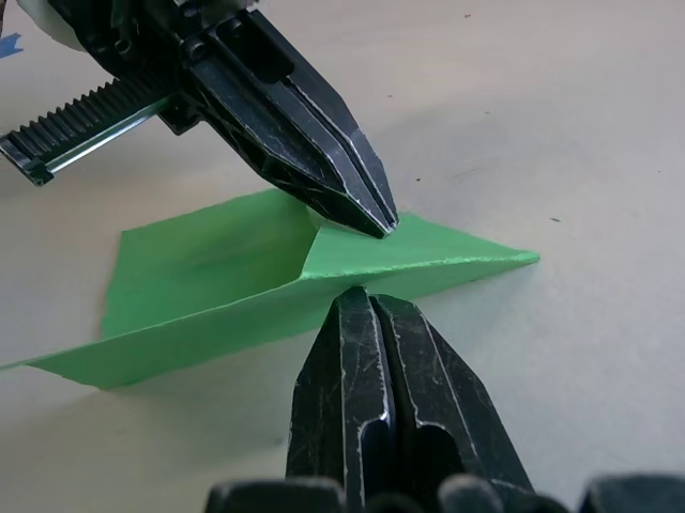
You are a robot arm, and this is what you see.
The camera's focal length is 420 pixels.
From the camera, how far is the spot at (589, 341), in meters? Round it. I'd say 0.11 meters.
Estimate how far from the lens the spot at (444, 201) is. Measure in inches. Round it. 6 inches.
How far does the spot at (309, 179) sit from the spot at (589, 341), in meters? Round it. Looks like 0.08 meters.
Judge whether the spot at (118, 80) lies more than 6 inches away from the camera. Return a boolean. false
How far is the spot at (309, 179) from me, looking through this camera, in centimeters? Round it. I'd estimate 11 centimeters.
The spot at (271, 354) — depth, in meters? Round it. Looks like 0.12 meters.
